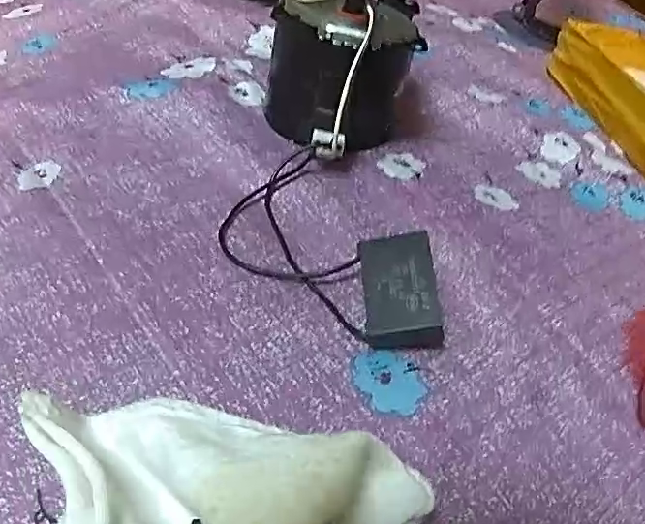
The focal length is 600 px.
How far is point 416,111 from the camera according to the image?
0.280 meters

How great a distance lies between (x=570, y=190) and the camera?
0.260 m

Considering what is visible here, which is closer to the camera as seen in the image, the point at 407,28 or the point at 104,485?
the point at 104,485

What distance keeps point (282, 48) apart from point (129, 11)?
0.156m

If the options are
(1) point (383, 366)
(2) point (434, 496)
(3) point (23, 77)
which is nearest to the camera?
(2) point (434, 496)

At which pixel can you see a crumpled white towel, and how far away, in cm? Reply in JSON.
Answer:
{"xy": [158, 486], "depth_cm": 12.2}

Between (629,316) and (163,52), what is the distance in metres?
0.247

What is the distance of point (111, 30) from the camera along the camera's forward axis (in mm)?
306

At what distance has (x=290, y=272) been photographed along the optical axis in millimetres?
190

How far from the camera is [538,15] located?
449 mm

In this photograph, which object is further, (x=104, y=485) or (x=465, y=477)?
(x=465, y=477)

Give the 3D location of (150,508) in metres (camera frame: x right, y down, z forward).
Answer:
(-0.038, 0.054, 0.121)

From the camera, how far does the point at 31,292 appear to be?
6.65 inches

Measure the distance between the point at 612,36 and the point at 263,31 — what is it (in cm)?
23.0

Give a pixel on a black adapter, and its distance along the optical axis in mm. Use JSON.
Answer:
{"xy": [400, 292], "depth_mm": 171}

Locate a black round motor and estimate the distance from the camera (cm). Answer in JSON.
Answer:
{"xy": [337, 70], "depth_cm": 21.9}

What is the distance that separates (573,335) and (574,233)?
0.199 ft

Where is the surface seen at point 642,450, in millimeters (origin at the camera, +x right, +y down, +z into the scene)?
(104, 54, 163)

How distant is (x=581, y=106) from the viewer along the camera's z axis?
1.078 ft

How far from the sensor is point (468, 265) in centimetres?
20.7
